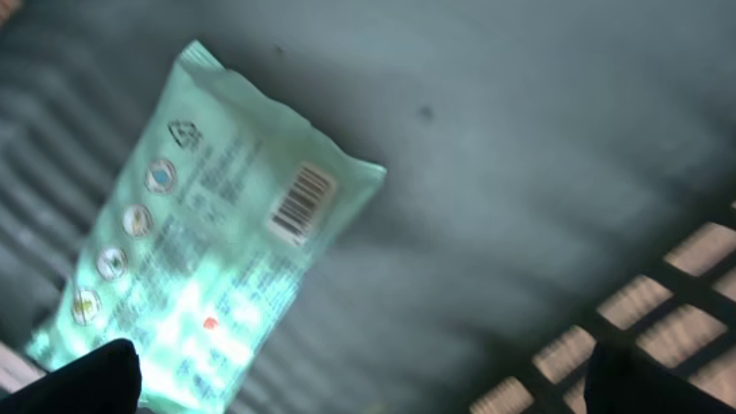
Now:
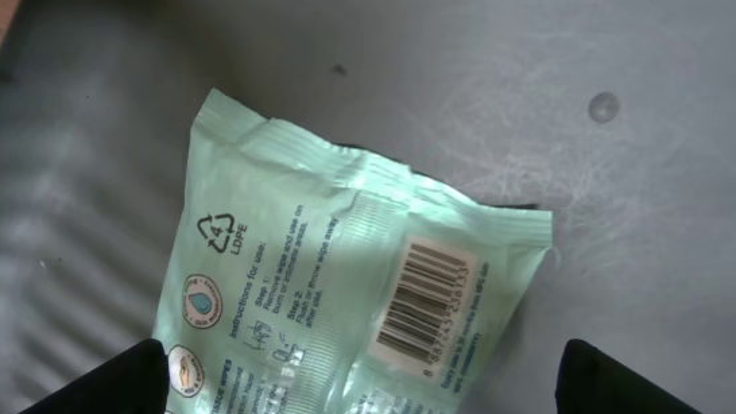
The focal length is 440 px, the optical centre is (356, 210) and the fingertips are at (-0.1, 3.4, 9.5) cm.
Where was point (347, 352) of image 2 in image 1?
[251, 223]
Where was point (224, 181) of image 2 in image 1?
[193, 102]
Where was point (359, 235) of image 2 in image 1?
[273, 154]
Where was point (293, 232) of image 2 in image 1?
[234, 144]
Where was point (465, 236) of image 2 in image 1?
[333, 169]
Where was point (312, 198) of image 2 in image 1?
[248, 126]
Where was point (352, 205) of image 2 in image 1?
[272, 136]
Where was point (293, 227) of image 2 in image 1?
[234, 141]
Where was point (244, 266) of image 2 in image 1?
[197, 159]
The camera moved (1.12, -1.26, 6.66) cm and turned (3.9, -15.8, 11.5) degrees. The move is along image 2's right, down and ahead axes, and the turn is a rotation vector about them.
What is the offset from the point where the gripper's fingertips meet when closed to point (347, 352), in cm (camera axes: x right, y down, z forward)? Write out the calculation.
Match in image 1: (251, 223)
Lens distortion: small
With the camera's turn undone = (251, 223) rotated by (-3.9, 15.8, -11.5) degrees = (381, 261)
Shift in y = 261 − 352 = -91 px
Pixels from centre = 261 − 210 = 51 px
Depth = (focal length × move down − pixels from centre × move ahead) / shift = (440 × (-1.26) − 51 × 6.66) / (-91) = (-554.4 − 339.66) / (-91) = -894.06 / (-91) = 9.8 cm
Right of the camera = (x − centre x) × depth / focal length = (347 − 356) × 9.8 / 440 = -0.2 cm
Down from the camera = (y − centre y) × depth / focal length = (352 − 210) × 9.8 / 440 = 3.2 cm
From the fingertips = (right, down, depth) − fingertips = (-0.2, 3.2, 9.8) − (-0.1, 3.4, 9.5) = (-0.1, -0.2, 0.3) cm
Would closing now pinch that exact spot? yes
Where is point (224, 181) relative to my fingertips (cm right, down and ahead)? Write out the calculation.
Match in image 1: (193, 102)
Lens distortion: small
With the camera's turn undone = (193, 102) rotated by (-3.9, 15.8, -11.5) degrees = (308, 159)
Shift in x = 308 − 224 = 84 px
Pixels from centre = 308 − 356 = -48 px
Depth = (focal length × move right − pixels from centre × move ahead) / shift = (440 × 1.12 − (-48) × 6.66) / 84 = (492.8 − (-319.68)) / 84 = 812.48 / 84 = 9.7 cm
Right of the camera = (x − centre x) × depth / focal length = (224 − 356) × 9.7 / 440 = -2.9 cm
Down from the camera = (y − centre y) × depth / focal length = (181 − 210) × 9.7 / 440 = -0.6 cm
From the fingertips = (right, down, depth) − fingertips = (-2.9, -0.6, 9.7) − (-0.1, 3.4, 9.5) = (-2.8, -4.0, 0.2) cm
Would closing now pinch that exact spot? no
